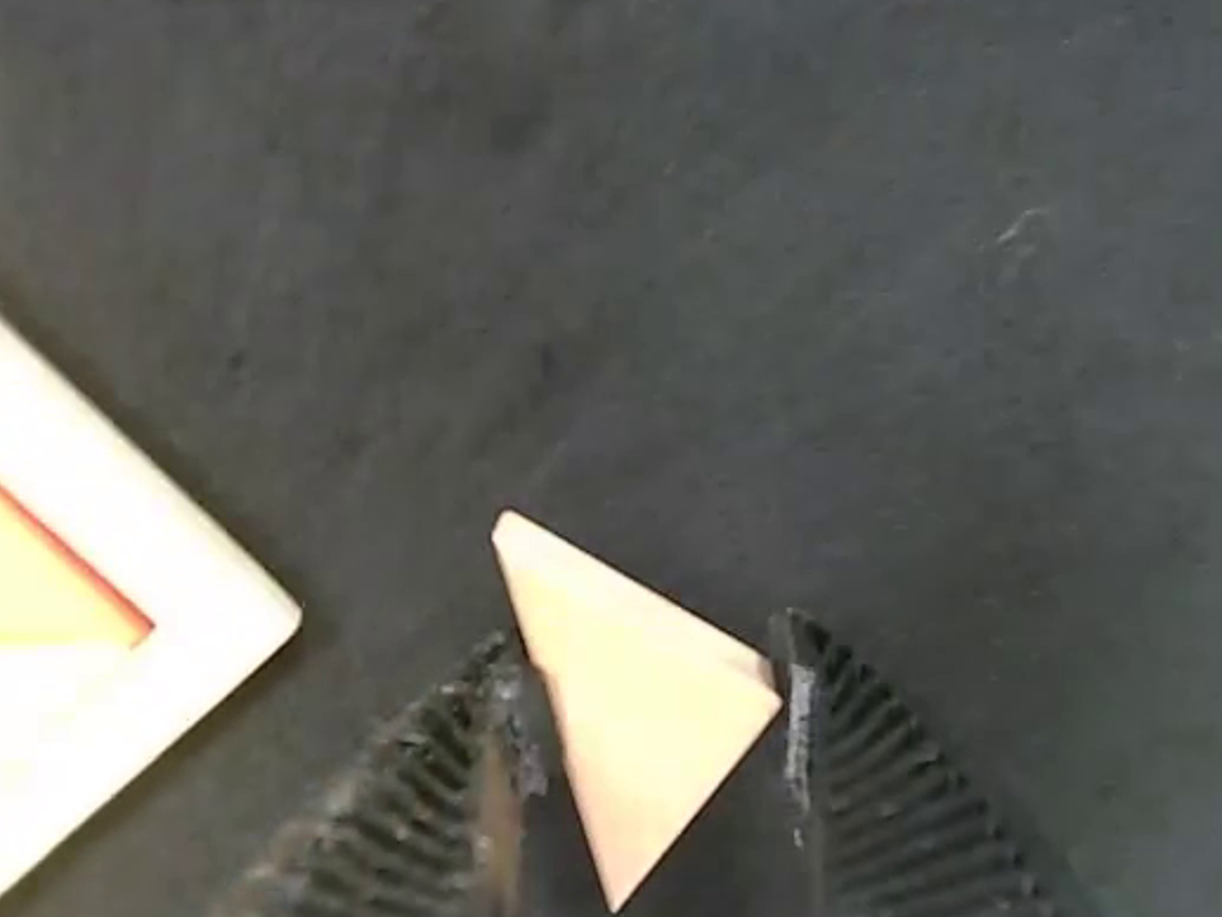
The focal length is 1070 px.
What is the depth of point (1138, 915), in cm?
18.3
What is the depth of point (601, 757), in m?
0.133
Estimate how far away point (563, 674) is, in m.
0.131
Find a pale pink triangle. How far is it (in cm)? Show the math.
Position in the image: (644, 696)
Endpoints: (553, 713), (753, 649)
Size in the image = √((753 − 553)² + (713 − 649)²) = 210 px
Real size ≈ 2.7 cm
Depth = focal length × real size / size in the image = 1070 × 2.7 / 210 = 13.8 cm
